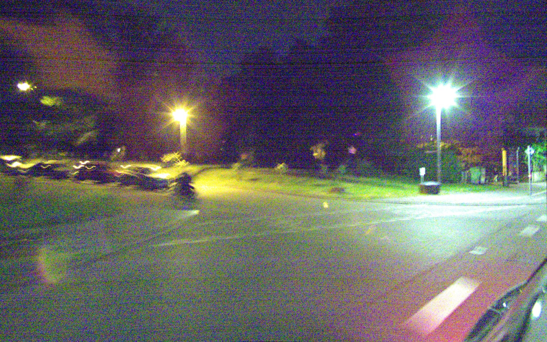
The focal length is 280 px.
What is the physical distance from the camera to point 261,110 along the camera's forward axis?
3158 cm

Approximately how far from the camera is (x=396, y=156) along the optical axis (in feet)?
89.9

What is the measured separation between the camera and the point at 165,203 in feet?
36.1

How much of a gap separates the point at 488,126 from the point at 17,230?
65.0m

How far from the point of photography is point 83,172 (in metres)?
19.9

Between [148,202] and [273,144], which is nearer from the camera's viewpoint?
[148,202]

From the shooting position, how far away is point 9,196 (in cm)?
1080

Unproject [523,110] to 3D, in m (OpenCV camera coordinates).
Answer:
(44.63, -9.74, 49.72)

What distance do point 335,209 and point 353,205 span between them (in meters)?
1.58

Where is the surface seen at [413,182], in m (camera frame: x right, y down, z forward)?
(13.12, 1.27, 25.85)

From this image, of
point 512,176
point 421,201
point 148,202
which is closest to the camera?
point 148,202

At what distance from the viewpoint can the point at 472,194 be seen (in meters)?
16.7

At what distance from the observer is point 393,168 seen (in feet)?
103

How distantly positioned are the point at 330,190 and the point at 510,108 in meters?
55.0

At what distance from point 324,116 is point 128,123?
2969 centimetres

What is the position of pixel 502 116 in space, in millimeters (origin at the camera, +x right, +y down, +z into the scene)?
(41935, -8873, 50921)

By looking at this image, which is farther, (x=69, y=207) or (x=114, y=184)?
(x=114, y=184)

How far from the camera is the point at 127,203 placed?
1097 centimetres

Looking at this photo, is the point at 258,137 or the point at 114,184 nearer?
the point at 114,184

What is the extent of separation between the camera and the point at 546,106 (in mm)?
49357

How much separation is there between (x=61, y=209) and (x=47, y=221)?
1.31m

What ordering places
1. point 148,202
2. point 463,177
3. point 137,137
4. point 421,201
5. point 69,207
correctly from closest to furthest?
1. point 69,207
2. point 148,202
3. point 421,201
4. point 463,177
5. point 137,137

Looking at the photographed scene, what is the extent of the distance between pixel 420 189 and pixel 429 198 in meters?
4.54
